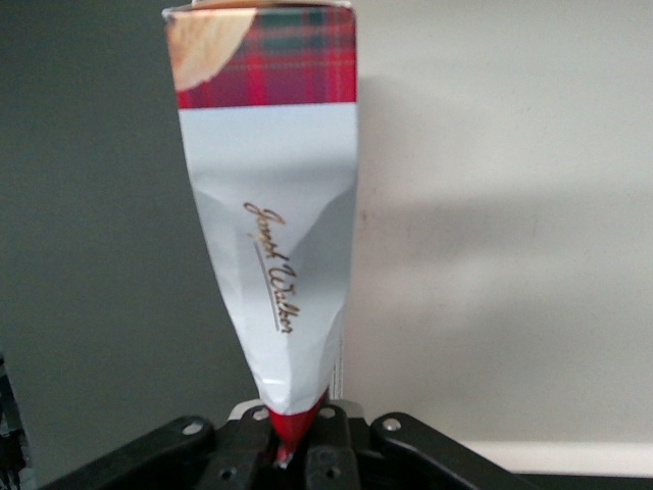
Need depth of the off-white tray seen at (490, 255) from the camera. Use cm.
20.4 centimetres
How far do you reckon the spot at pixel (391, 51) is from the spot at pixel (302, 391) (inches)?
6.7 inches
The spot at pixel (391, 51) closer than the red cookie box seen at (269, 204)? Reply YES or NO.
NO
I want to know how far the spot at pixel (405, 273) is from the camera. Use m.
0.216 metres
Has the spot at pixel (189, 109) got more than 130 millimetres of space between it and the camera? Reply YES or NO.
NO
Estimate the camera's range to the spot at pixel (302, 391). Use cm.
9.8 centimetres
